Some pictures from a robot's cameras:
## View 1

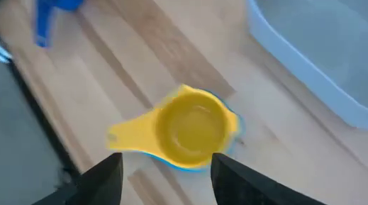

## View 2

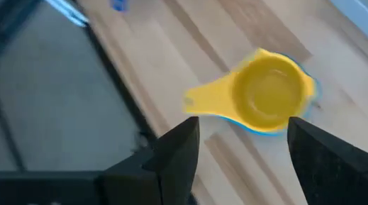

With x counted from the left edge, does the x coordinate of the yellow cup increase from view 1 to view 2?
Yes.
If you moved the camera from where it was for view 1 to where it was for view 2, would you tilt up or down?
Down.
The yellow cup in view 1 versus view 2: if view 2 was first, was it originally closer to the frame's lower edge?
No.
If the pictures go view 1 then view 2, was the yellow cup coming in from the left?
Yes.
